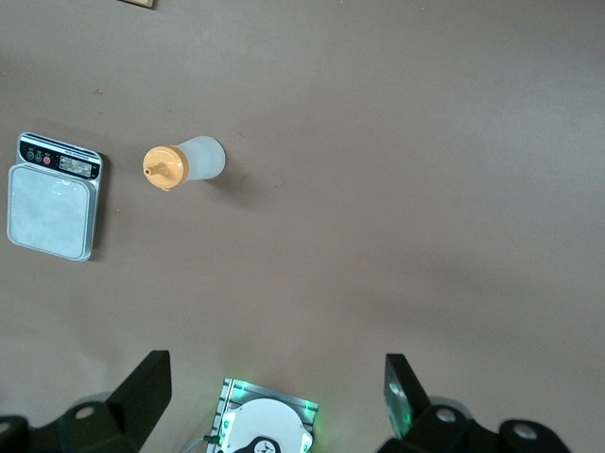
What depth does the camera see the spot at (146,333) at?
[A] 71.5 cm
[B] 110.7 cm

A

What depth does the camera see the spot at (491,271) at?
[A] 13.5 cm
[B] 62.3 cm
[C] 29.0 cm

B

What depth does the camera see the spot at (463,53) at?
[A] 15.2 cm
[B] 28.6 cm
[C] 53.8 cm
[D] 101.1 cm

C

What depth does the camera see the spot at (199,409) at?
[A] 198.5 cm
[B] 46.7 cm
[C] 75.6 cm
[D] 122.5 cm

C

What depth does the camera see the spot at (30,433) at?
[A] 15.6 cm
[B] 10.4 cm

B

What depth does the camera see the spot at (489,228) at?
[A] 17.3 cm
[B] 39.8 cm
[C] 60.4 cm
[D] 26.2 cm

C

